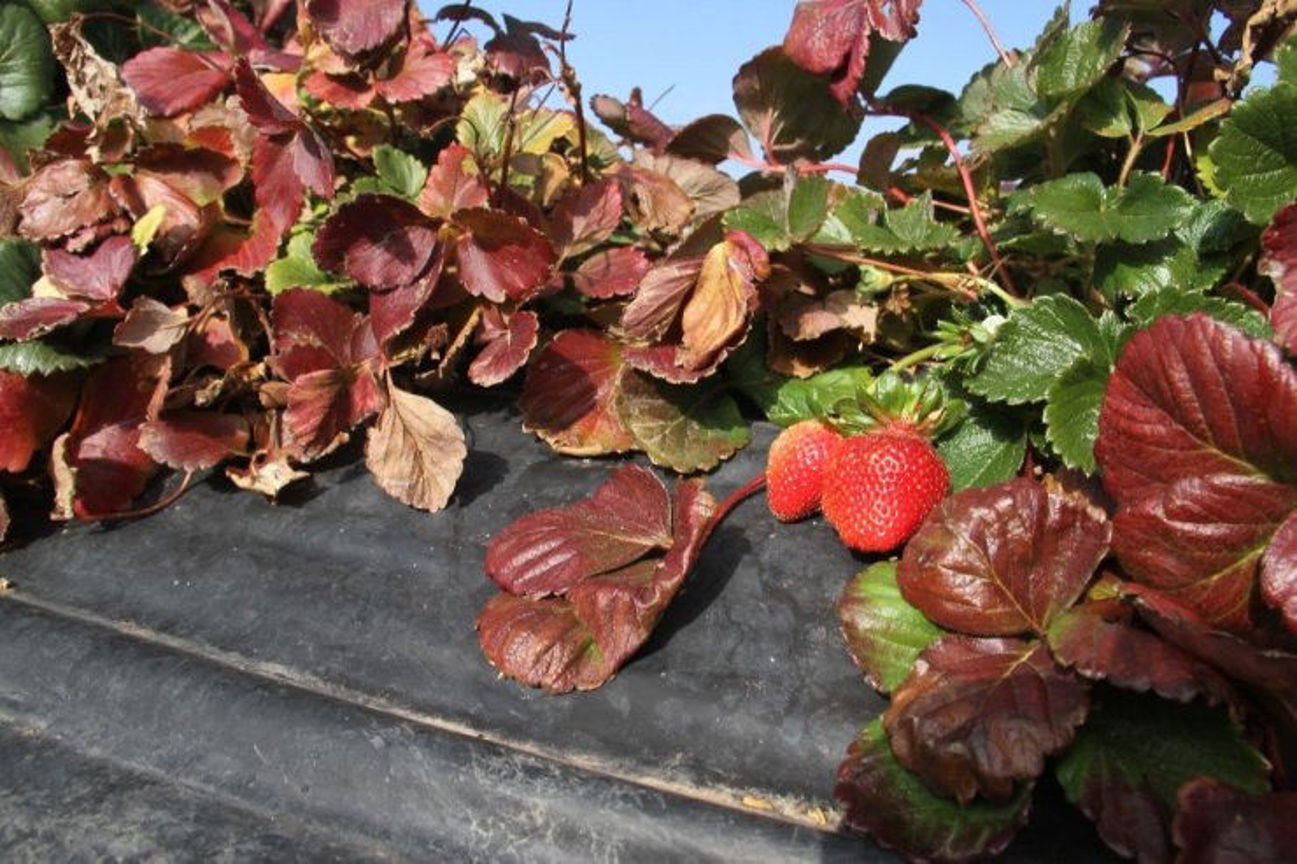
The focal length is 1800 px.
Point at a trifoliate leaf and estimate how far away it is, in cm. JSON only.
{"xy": [1106, 207], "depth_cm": 57.2}
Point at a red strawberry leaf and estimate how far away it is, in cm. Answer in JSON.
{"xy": [598, 601], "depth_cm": 53.4}
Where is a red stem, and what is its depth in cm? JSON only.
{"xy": [966, 186], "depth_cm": 62.2}
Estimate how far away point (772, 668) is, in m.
0.531
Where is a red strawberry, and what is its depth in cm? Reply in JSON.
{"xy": [882, 488], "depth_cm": 54.4}
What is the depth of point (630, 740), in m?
0.516
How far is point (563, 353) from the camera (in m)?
0.643
